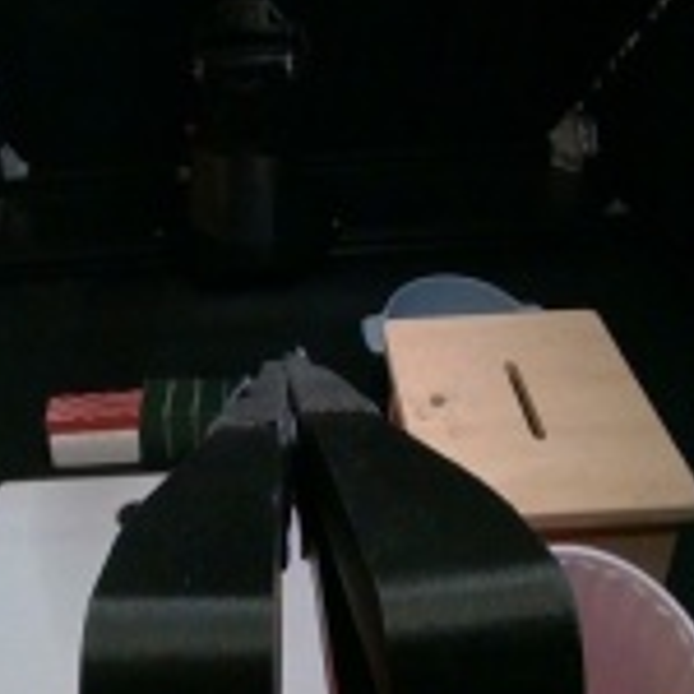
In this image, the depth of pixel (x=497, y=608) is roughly 3.0 inches.
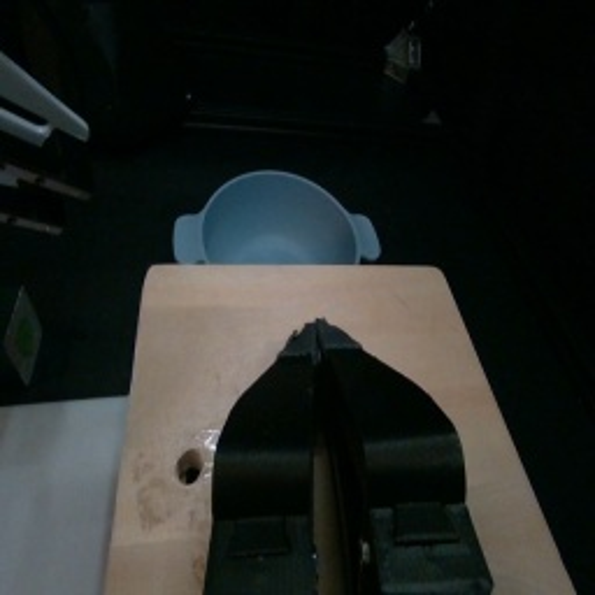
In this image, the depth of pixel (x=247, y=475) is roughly 2.8 inches.
